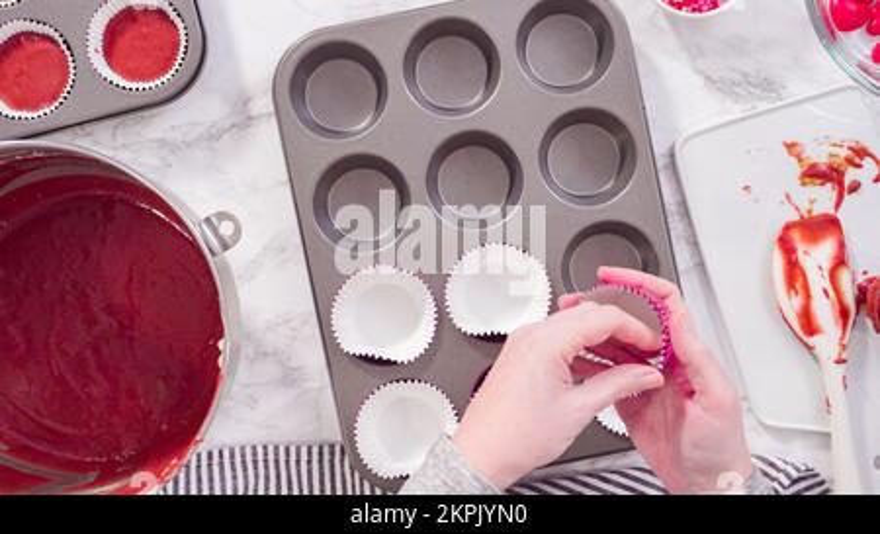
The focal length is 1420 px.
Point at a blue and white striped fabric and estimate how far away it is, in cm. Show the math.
Position in the image: (349, 480)
Opposite edges: (173, 480), (824, 480)
Span in the image = 824 − 173 = 651 px
Physical span ≈ 47.7 cm
Distance = focal length × physical span / span in the image = 1420 × 47.7 / 651 = 104.0 cm
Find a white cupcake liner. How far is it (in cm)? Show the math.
Position in the image: (384, 315)
Opposite edges: (333, 308), (435, 323)
Span in the image = √((435 − 333)² + (323 − 308)²) = 103 px
Physical span ≈ 7.4 cm
Distance = focal length × physical span / span in the image = 1420 × 7.4 / 103 = 102.0 cm
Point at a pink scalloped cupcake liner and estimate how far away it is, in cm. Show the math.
Position in the image: (661, 315)
Opposite edges: (622, 284), (675, 360)
Span in the image = √((675 − 622)² + (360 − 284)²) = 93 px
Physical span ≈ 6.3 cm
Distance = focal length × physical span / span in the image = 1420 × 6.3 / 93 = 96.2 cm
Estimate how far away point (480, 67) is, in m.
1.049
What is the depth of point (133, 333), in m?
0.973
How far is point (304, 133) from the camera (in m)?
1.004
